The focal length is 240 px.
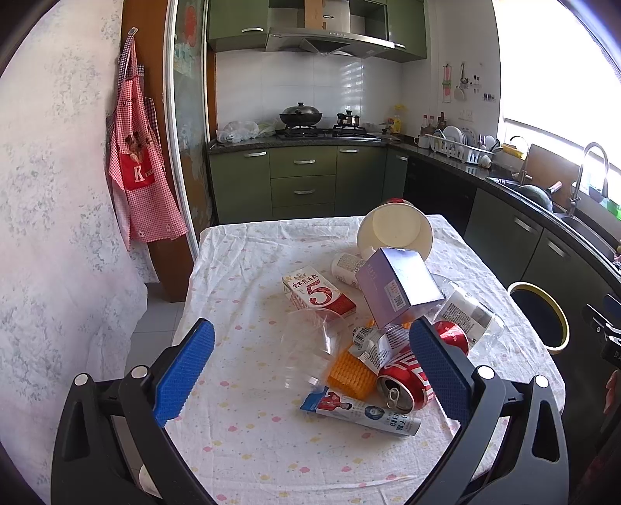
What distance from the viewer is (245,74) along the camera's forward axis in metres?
1.512

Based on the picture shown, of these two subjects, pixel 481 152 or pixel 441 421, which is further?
pixel 481 152

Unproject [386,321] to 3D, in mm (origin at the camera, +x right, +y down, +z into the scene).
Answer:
(86, 71, 246)

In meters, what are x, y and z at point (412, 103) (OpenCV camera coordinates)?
(0.961, -1.410, 1.720)

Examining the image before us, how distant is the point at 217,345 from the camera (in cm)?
29.2

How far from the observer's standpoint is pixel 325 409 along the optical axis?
0.690ft

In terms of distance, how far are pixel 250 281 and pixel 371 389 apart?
0.888ft

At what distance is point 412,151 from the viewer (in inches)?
52.07

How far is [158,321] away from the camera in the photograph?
115.7 cm

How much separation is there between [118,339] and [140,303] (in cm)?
25.7

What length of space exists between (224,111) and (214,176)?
2.304ft

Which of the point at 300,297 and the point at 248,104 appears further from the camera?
the point at 248,104

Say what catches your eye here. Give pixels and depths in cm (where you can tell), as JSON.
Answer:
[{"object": "clear bottle", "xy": [470, 311]}, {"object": "red apron", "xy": [140, 171], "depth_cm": 77.6}, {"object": "clothed table", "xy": [241, 447], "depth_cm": 18.4}, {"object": "red-and-white carton", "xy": [318, 293], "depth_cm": 33.3}, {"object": "tipped noodle cup", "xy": [394, 233], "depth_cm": 38.8}, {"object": "bin", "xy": [540, 315]}]

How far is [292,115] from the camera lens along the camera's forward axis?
58.98 inches

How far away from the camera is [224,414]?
21.4cm

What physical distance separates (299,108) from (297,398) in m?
1.760

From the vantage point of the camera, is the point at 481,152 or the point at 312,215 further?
the point at 312,215

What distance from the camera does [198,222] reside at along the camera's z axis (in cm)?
117.9
